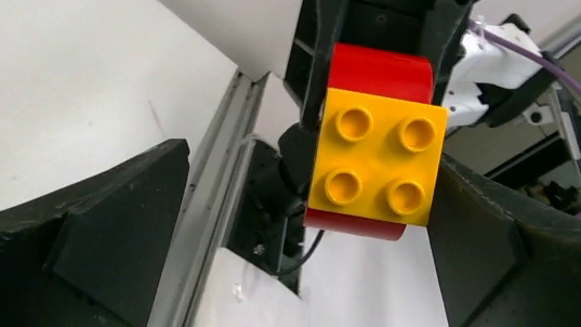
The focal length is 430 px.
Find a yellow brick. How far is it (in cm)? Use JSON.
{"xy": [380, 142], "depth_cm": 10.7}
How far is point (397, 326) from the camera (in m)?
0.62
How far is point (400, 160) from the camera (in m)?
0.11
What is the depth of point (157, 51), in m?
0.61
